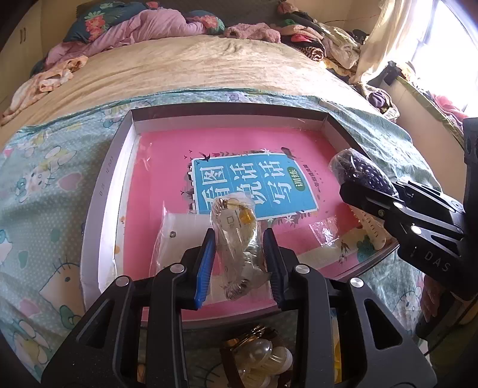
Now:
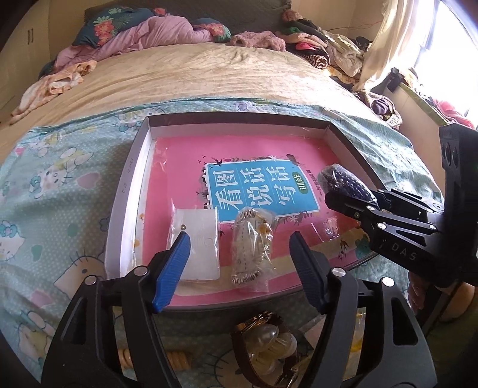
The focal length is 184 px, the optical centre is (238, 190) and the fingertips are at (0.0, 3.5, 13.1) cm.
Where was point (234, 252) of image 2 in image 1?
[220, 258]
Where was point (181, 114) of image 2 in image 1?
[168, 106]
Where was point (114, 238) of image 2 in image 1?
[90, 245]
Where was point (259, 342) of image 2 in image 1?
[251, 358]
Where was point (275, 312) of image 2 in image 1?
[269, 326]
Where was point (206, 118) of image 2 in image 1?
[194, 110]
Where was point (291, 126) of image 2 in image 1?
[286, 117]
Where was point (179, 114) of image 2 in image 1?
[165, 106]
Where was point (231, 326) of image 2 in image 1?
[219, 341]
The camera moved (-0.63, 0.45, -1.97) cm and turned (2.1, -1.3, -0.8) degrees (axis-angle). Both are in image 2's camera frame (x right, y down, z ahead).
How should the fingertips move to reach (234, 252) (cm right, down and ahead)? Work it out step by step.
Same point in image 1: (220, 258)
Lens distortion: too large to triangulate
Estimated depth: about 14.0 cm
Right of the camera: about -0.3 cm
Down from the camera: about 4.9 cm
Offset = (right, down, depth) - fingertips = (-0.3, 4.9, 14.0) - (0.0, 3.5, 13.1) = (-0.3, 1.4, 0.9) cm
Is that point where the fingertips would close? maybe
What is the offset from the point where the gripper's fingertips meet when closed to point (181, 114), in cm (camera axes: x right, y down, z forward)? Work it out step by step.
Same point in image 1: (168, 106)
Lens distortion: too large to triangulate
Estimated depth: about 22.9 cm
Right of the camera: about -7.8 cm
Down from the camera: about -10.4 cm
Offset = (right, down, depth) - fingertips = (-7.8, -10.4, 22.9) - (0.0, 3.5, 13.1) = (-7.8, -13.9, 9.8) cm
Is that point where the fingertips would close? no
